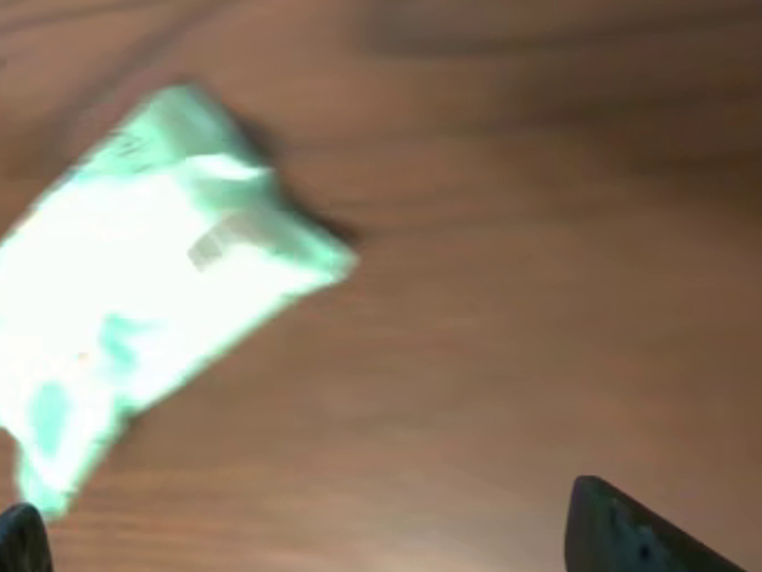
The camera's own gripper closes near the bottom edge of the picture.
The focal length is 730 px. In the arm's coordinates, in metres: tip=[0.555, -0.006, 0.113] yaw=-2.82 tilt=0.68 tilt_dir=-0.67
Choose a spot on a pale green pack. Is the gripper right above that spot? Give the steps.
Pale green pack: at (162, 254)
Going straight down, the gripper lands at: (460, 466)
Gap right in the image ≈ -0.078 m
Gap up in the image ≈ 0.059 m
Image right, in the arm's axes = (cos(yaw), sin(yaw)) = (cos(-2.82), sin(-2.82)) = (-0.949, -0.316)
Image up, in the arm's axes = (-sin(yaw), cos(yaw)) = (0.316, -0.949)
Move = gap right × image right + gap up × image up = -0.078 × (-0.949, -0.316) + 0.059 × (0.316, -0.949) = (0.093, -0.031) m
New position = tip + move = (0.555, -0.006) + (0.093, -0.031) = (0.648, -0.037) m
Distance to move = √(0.093² + (-0.031)²) = 0.098 m
Lined up (within 0.02 m)? 0.098 ≥ 0.02, so no
